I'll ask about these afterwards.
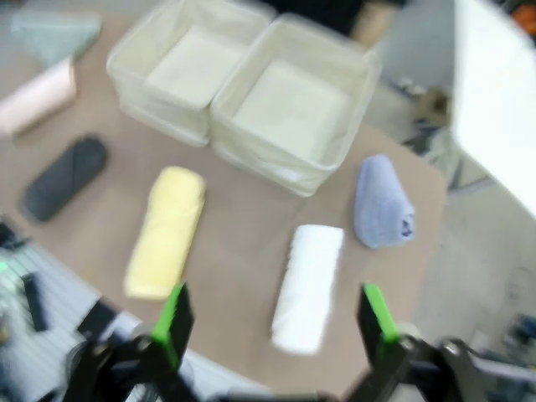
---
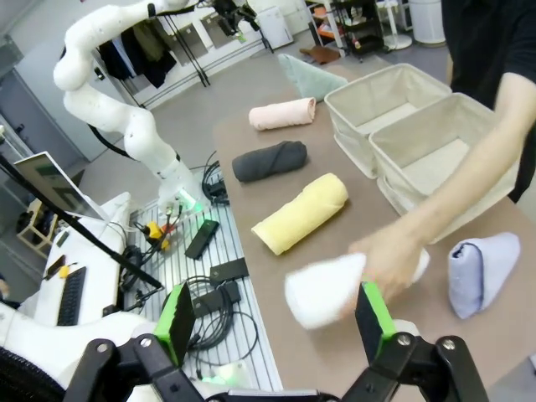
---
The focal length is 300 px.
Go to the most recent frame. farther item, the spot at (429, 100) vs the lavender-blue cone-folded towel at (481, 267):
the spot at (429, 100)
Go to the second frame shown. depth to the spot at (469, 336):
16.1 inches
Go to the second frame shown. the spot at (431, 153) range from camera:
26.9 inches
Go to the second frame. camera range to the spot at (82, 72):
27.4 inches
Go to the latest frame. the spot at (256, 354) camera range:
27.1 inches
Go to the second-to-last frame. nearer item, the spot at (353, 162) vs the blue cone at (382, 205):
the blue cone at (382, 205)
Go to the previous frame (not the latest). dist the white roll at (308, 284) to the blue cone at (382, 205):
6.9 inches
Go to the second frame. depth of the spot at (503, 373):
13.3 inches
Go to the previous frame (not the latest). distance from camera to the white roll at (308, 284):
19.0 inches
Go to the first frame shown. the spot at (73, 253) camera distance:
19.5 inches
